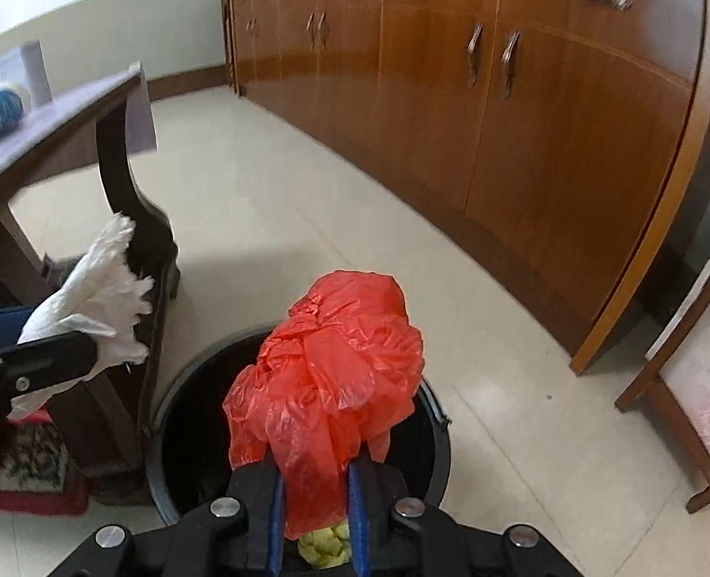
(1) Say the depth of the spot at (386, 515). Use cm. Tell me briefly.
Solution: Estimated at 7 cm.
(2) Say the depth of the black bin seen at (435, 454). Use cm. Tell me briefly.
Solution: Estimated at 27 cm.
(3) Say the depth of the red plastic bag seen at (327, 368). Use cm. Tell me briefly.
Solution: Estimated at 11 cm.
(4) Say the depth of the spot at (190, 352). Use cm. Tell me briefly.
Solution: Estimated at 61 cm.
